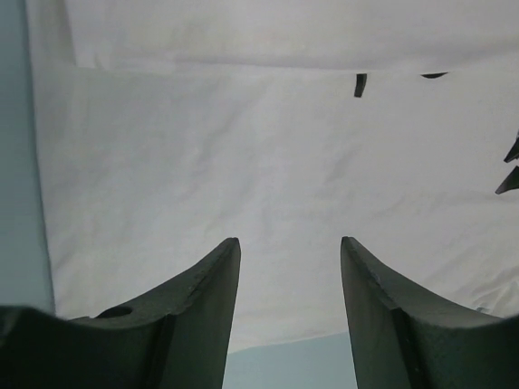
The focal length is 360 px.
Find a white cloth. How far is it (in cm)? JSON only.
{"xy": [161, 166], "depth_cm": 22.5}
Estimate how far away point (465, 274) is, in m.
0.36
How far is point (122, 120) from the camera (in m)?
0.21
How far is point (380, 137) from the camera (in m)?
0.28
